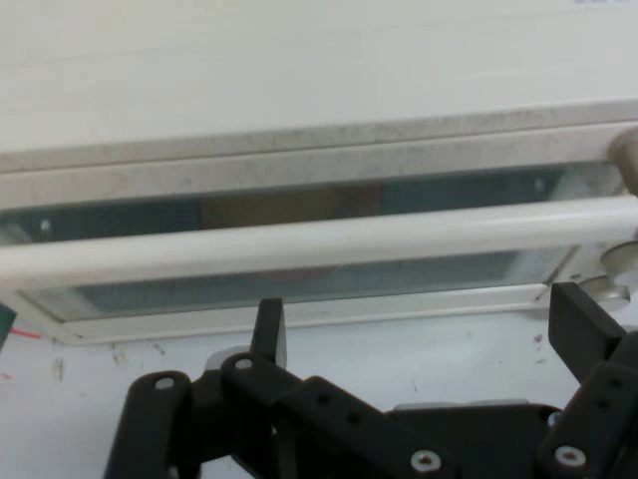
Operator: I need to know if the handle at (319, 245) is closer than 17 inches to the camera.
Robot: yes
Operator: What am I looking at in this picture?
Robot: A black robotic gripper is in front of a white, oven-like appliance with a long bar across its glass front and knobs at the right.
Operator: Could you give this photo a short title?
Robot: Gripper facing a white appliance
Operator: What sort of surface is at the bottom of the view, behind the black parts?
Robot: A scuffed, whitish surface
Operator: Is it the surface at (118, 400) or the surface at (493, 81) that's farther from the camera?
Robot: I'd go with the surface at (118, 400).
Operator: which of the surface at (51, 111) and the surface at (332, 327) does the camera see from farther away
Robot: The surface at (332, 327), it's more distant.
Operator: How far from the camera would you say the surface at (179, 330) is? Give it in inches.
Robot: It's about 20.4 inches away.
